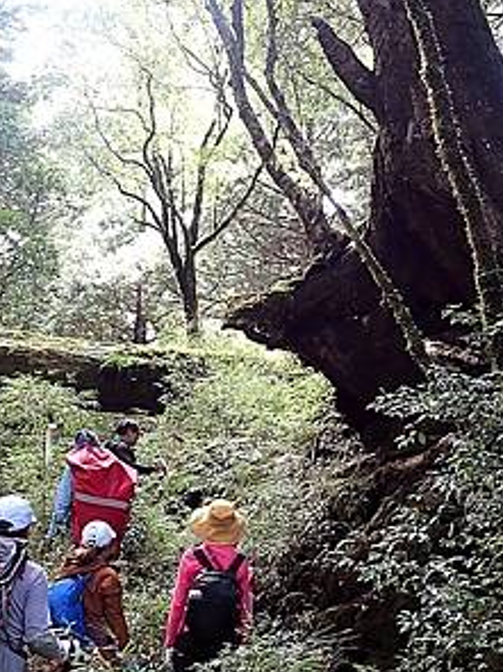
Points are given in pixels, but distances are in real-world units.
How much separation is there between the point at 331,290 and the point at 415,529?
255cm

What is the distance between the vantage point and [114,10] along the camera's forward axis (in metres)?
17.0

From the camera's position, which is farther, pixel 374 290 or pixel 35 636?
pixel 374 290

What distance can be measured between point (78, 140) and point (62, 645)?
50.3 ft

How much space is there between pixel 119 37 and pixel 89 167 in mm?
2984

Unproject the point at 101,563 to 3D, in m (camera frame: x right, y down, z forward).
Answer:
(-0.99, 1.51, 6.99)

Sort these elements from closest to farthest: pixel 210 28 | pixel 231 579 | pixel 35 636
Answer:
pixel 35 636, pixel 231 579, pixel 210 28

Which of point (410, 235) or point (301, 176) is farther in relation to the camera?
point (301, 176)

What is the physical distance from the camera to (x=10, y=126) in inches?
592

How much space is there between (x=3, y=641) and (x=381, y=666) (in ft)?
7.68

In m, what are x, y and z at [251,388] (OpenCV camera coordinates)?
(0.01, 0.54, 10.75)

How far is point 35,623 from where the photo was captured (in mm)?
4714

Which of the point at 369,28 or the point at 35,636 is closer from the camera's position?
the point at 35,636

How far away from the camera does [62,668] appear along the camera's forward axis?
6.54 meters

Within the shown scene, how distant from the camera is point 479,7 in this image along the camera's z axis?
20.2ft

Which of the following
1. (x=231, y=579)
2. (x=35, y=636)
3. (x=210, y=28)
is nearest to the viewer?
(x=35, y=636)

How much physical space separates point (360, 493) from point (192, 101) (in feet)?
39.6

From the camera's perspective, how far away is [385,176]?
6.38 m

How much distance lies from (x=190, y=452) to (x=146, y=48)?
375 inches

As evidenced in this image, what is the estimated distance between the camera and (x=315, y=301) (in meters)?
6.90

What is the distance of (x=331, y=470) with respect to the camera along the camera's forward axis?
756 centimetres

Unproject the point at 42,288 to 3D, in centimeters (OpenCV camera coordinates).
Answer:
(-347, -81, 1754)

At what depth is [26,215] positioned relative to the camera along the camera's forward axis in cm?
1639
